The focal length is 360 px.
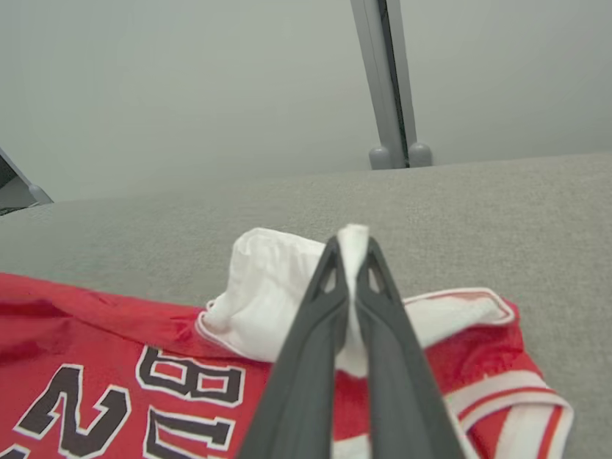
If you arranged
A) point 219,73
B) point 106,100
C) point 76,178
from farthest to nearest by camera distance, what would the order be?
point 76,178
point 106,100
point 219,73

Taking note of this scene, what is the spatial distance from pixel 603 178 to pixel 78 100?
2.999ft

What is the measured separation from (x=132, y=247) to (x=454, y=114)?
1.575ft

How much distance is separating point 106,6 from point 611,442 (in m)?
0.812

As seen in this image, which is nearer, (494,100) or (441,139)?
(494,100)

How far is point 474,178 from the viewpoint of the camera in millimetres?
289

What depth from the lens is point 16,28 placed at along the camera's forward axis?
28.28 inches

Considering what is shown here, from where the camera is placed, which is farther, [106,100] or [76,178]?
[76,178]

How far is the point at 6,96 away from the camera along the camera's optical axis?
86.0 centimetres

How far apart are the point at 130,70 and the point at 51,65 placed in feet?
0.617

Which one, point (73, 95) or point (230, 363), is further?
point (73, 95)

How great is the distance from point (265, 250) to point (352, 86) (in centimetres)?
48.2

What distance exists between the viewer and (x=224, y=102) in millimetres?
674

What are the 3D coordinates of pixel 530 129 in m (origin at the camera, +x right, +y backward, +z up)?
(0.349, -0.515, 0.157)

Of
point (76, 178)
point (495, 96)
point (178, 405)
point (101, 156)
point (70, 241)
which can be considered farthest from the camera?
point (76, 178)

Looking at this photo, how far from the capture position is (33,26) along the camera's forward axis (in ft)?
2.311

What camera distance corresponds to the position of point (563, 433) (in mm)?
125

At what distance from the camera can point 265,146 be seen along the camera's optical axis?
2.327ft

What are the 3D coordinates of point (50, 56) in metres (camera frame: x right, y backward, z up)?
(-0.490, -0.740, 0.333)

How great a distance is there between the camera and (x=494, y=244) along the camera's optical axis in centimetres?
21.9

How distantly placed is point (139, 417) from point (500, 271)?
21.6 centimetres

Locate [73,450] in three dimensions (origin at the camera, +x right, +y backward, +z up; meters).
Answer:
(-0.121, -0.200, -0.115)

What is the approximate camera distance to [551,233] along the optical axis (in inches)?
8.32
